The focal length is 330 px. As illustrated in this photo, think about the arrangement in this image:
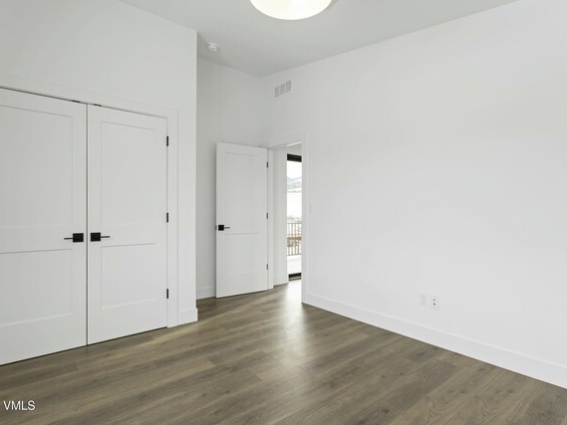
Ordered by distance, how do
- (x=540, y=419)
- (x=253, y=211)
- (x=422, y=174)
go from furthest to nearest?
(x=253, y=211) > (x=422, y=174) > (x=540, y=419)

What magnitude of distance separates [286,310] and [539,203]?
109 inches

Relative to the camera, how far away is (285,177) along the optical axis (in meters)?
5.20

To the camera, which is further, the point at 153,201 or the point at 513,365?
the point at 153,201

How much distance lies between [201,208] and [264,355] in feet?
7.67

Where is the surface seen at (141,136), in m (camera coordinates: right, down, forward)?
(-1.41, -0.75, 3.25)

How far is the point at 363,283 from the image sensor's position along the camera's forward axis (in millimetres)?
3723

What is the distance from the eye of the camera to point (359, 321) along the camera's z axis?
3682 millimetres

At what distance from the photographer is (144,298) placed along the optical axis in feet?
10.8

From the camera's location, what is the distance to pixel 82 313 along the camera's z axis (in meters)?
2.93

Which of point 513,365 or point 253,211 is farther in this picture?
point 253,211

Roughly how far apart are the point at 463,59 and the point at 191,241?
3218 mm

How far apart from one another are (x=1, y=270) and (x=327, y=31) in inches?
145

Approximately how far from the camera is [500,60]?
2.74m

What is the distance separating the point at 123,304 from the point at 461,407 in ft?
9.63

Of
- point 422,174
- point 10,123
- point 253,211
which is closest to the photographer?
point 10,123

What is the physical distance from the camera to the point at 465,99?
295cm

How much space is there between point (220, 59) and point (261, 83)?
2.89 feet

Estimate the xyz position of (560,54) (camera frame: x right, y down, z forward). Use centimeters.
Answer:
(208, -119, 247)

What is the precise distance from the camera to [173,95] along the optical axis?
346 centimetres

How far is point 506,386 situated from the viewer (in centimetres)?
239

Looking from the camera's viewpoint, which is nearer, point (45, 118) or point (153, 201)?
point (45, 118)

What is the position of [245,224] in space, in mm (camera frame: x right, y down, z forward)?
(-549, 173, 4720)
